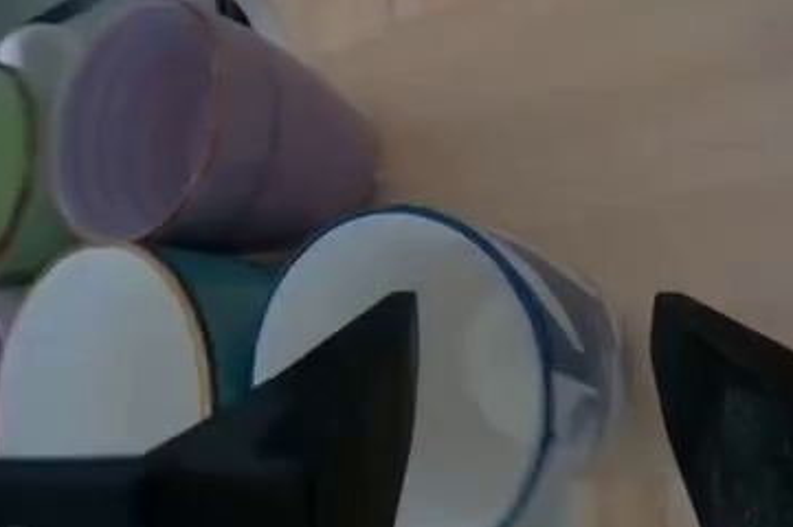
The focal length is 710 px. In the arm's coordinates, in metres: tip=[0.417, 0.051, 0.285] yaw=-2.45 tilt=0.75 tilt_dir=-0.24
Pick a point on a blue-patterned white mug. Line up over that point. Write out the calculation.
Blue-patterned white mug: at (519, 343)
Spot straight below the gripper: (731, 352)
Gap right in the picture ≈ -0.023 m
Gap up in the picture ≈ 0.000 m
Picture right, in the arm's axes = (cos(yaw), sin(yaw)) = (cos(-2.45), sin(-2.45)) = (-0.770, -0.638)
Picture up, in the arm's axes = (-sin(yaw), cos(yaw)) = (0.638, -0.770)
Move = gap right × picture right + gap up × picture up = -0.023 × (-0.770, -0.638) + 0.000 × (0.638, -0.770) = (0.018, 0.015) m
New position = tip + move = (0.417, 0.051) + (0.018, 0.015) = (0.435, 0.066) m
Length of the move = √(0.018² + 0.015²) = 0.023 m
Already lined up (within 0.02 m)? 0.023 ≥ 0.02, so no
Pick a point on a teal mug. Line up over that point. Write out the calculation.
Teal mug: at (130, 341)
Spot straight below the gripper: (731, 352)
Gap right in the picture ≈ -0.131 m
Gap up in the picture ≈ 0.002 m
Picture right, in the arm's axes = (cos(yaw), sin(yaw)) = (cos(-2.45), sin(-2.45)) = (-0.770, -0.638)
Picture up, in the arm's axes = (-sin(yaw), cos(yaw)) = (0.638, -0.770)
Move = gap right × picture right + gap up × picture up = -0.131 × (-0.770, -0.638) + 0.002 × (0.638, -0.770) = (0.102, 0.082) m
New position = tip + move = (0.417, 0.051) + (0.102, 0.082) = (0.519, 0.133) m
Length of the move = √(0.102² + 0.082²) = 0.131 m
Already lined up (within 0.02 m)? 0.131 ≥ 0.02, so no
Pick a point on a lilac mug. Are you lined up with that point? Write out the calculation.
Lilac mug: at (211, 146)
Spot straight below the gripper: (731, 352)
Gap right in the picture ≈ -0.125 m
Gap up in the picture ≈ 0.059 m
Picture right, in the arm's axes = (cos(yaw), sin(yaw)) = (cos(-2.45), sin(-2.45)) = (-0.770, -0.638)
Picture up, in the arm's axes = (-sin(yaw), cos(yaw)) = (0.638, -0.770)
Move = gap right × picture right + gap up × picture up = -0.125 × (-0.770, -0.638) + 0.059 × (0.638, -0.770) = (0.134, 0.034) m
New position = tip + move = (0.417, 0.051) + (0.134, 0.034) = (0.551, 0.085) m
Length of the move = √(0.134² + 0.034²) = 0.138 m
Lined up (within 0.02 m)? 0.138 ≥ 0.02, so no
